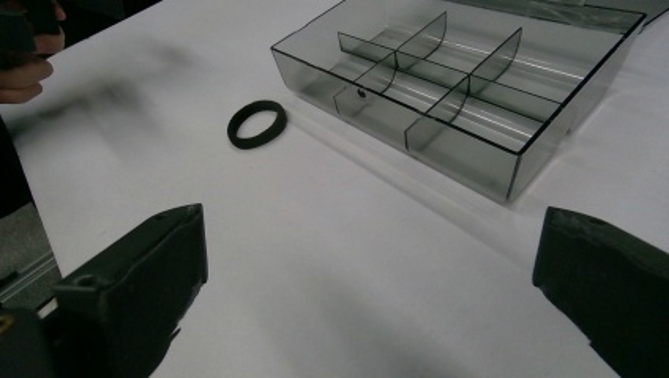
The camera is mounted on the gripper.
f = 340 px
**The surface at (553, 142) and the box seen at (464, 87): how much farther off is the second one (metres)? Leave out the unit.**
0.035

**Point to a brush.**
no brush in view

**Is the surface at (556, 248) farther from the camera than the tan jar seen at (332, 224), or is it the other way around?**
no tan jar in this image

